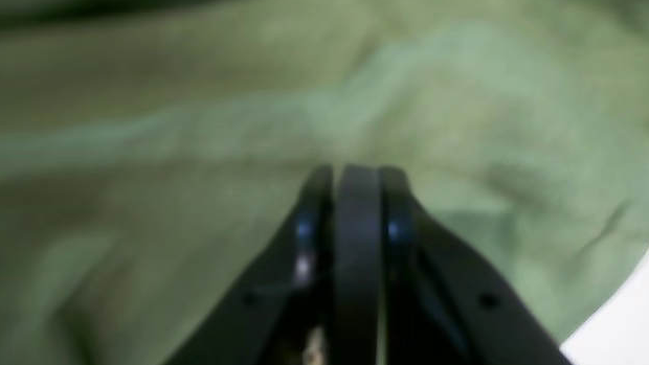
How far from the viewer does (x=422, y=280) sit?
0.286 ft

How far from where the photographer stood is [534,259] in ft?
0.524

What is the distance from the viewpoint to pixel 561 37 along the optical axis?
0.152 metres

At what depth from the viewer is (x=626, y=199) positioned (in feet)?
0.504

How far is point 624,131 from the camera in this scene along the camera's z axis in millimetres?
152

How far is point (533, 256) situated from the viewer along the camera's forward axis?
0.523 feet

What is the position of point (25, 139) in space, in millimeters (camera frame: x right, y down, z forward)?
(-73, -10, 149)

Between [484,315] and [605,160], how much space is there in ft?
0.315

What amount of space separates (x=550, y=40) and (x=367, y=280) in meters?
0.097

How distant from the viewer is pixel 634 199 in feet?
0.504

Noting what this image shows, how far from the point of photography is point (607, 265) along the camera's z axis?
157 mm

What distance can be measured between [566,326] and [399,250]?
0.315 feet

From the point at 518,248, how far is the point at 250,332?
0.344 feet

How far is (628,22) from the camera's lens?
15.1 centimetres

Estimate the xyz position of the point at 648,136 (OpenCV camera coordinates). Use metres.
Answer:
(0.088, -0.012, 0.152)

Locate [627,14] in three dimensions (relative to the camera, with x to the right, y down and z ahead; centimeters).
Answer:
(7.9, -4.4, 15.0)

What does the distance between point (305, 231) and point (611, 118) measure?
10.2 centimetres
